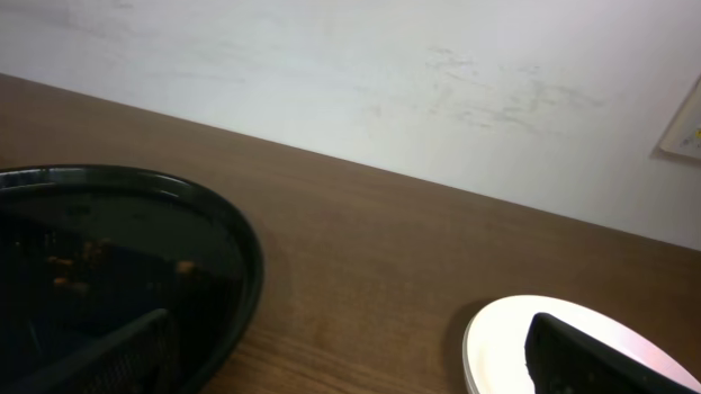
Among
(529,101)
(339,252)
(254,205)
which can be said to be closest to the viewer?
(339,252)

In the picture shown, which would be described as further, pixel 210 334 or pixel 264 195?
pixel 264 195

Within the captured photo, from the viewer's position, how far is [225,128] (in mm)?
673

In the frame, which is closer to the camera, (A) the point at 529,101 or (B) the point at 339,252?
(B) the point at 339,252

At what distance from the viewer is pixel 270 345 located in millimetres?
289

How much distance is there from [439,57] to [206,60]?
1.284 feet

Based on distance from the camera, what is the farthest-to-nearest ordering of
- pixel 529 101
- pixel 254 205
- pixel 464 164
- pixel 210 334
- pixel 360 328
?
pixel 464 164 > pixel 529 101 > pixel 254 205 > pixel 360 328 > pixel 210 334

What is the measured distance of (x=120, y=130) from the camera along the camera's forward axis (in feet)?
1.946

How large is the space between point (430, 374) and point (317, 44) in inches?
19.56

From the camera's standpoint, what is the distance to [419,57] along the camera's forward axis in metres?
0.560

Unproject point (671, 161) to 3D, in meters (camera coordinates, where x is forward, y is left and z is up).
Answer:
(0.544, -0.483, 0.053)

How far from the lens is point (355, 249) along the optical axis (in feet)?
1.376

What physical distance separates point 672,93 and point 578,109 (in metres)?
0.116

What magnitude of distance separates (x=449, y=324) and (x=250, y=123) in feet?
1.608

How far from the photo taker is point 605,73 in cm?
51.5

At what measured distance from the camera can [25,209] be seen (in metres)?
0.374

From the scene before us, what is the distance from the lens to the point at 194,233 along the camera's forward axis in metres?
0.390

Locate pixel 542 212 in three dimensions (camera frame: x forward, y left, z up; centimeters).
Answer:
(60.7, -32.1, -2.5)

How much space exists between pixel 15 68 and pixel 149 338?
917mm

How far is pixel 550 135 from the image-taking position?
0.566 metres

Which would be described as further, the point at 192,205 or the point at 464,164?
the point at 464,164

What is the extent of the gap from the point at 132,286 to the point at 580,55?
61.8cm

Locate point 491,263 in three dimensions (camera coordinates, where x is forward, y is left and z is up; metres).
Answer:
(0.443, -0.171, -0.081)
